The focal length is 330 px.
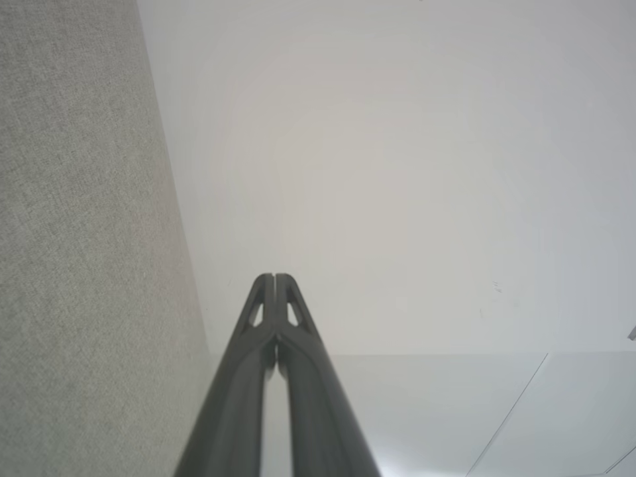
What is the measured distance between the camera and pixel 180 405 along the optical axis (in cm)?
31.5

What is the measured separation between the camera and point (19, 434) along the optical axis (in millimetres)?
125

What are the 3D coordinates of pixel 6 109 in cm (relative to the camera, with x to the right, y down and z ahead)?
(-12.7, -5.3, 11.5)

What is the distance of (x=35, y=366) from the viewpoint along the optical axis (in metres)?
0.13

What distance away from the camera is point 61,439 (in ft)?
0.49

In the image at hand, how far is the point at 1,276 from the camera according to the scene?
11.5 cm

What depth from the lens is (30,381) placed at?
13.0cm

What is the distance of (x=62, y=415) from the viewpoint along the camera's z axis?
15.0 cm

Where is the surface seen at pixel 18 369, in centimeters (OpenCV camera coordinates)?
(-12.8, 5.7, 12.4)

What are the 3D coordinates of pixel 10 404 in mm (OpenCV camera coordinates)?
(-129, 71, 121)

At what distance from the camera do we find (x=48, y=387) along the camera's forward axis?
14.0 cm

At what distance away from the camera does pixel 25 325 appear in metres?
0.13
